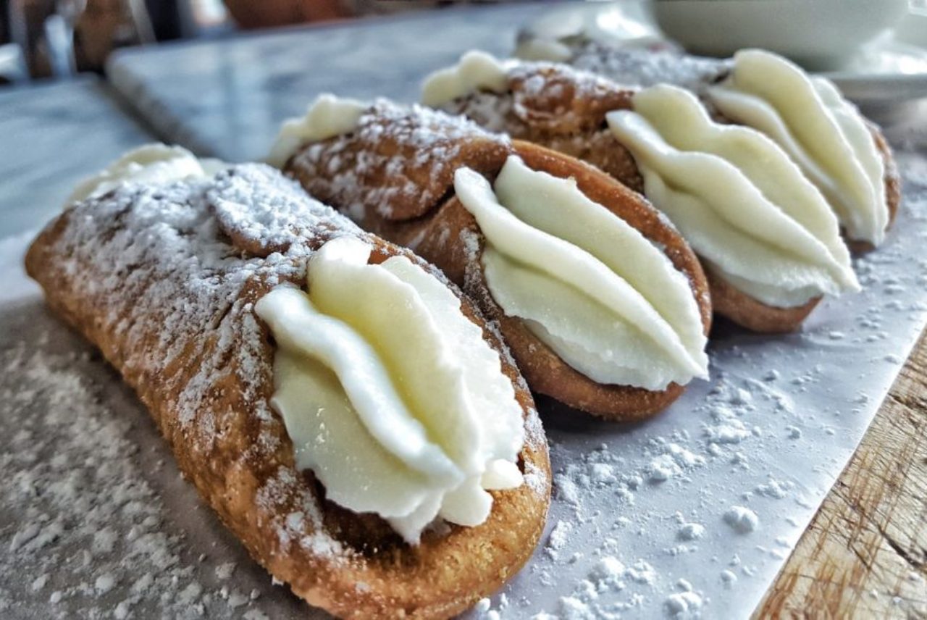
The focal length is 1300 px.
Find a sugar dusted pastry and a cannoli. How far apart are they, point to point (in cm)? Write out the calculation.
Sugar dusted pastry: pixel (526, 250), depth: about 22.9 cm
Cannoli: pixel (308, 383), depth: about 20.0 cm
Gap in the image plane: about 4.1 cm
Depth gap = 22.9 - 20.0 = 2.9 cm
Distance = sqrt(gap in the image plane^2 + depth gap^2) = sqrt(4.1^2 + 2.9^2) = 5.0 cm
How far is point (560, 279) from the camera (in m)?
0.23
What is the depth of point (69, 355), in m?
0.26
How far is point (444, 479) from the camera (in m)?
0.18
